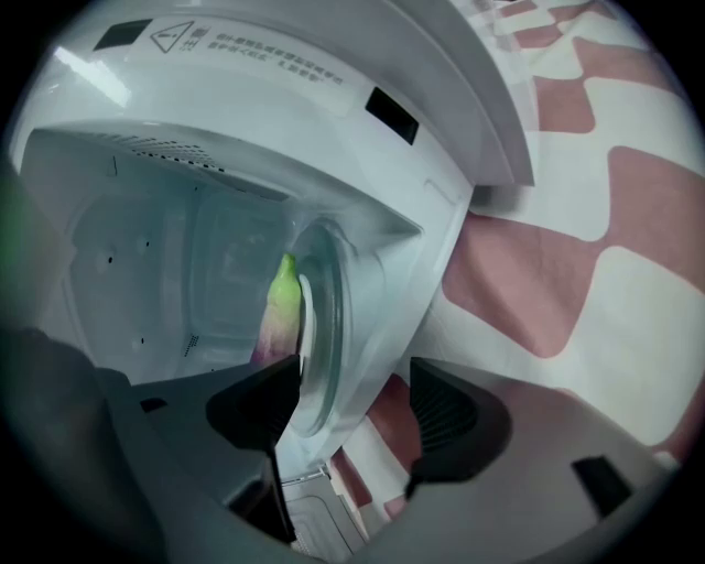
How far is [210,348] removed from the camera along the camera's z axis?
247 millimetres

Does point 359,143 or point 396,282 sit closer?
point 359,143

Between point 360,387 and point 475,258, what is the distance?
10.8cm

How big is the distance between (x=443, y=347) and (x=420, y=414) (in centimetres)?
4.3

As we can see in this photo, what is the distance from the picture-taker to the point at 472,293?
3.41 inches

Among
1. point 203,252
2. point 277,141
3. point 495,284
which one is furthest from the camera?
point 203,252

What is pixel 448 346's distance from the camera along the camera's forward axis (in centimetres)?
9.2

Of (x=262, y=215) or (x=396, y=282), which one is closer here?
(x=396, y=282)

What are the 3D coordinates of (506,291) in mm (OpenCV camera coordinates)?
(82, 7, 71)

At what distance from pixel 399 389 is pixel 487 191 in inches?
6.11

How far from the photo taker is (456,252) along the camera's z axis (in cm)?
9.7

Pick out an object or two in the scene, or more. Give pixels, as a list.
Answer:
- glass plate (325,331)

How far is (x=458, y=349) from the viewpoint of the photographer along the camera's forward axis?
87mm

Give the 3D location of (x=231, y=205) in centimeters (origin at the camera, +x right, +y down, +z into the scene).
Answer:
(-19.2, -11.7, 21.6)

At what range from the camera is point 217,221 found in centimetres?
21.5

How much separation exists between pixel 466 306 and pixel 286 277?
0.409 feet

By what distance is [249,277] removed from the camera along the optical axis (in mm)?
275

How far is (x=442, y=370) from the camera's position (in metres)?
0.065
